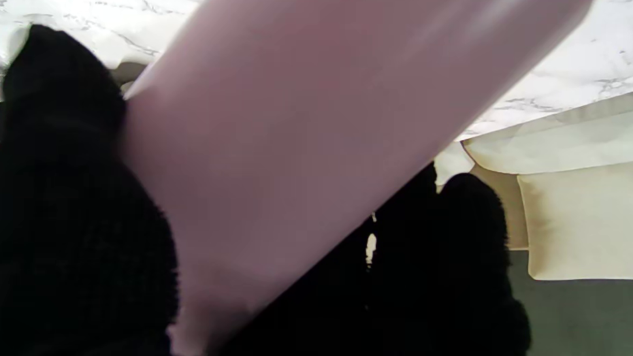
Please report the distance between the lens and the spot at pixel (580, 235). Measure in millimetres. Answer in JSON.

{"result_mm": 477}

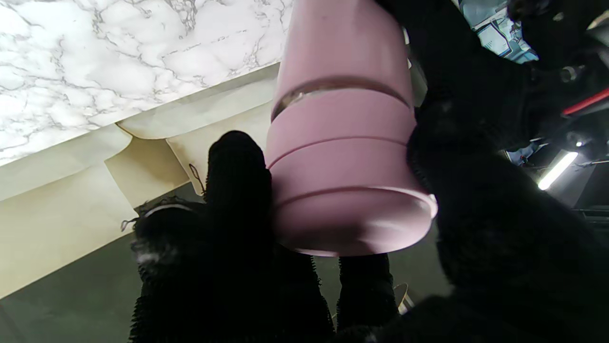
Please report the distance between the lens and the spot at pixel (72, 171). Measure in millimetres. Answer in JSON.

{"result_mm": 476}

